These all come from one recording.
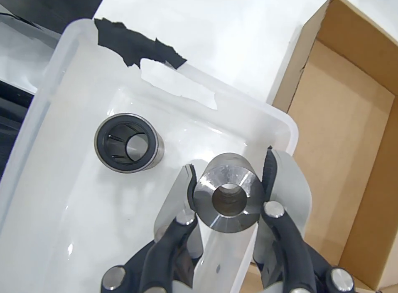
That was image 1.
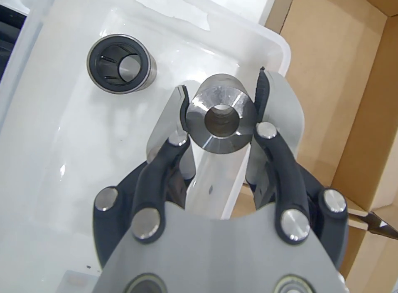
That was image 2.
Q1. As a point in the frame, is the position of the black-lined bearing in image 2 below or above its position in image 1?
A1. above

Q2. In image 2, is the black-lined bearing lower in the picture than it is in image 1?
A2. no

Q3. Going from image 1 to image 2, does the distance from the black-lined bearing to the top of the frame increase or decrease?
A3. decrease

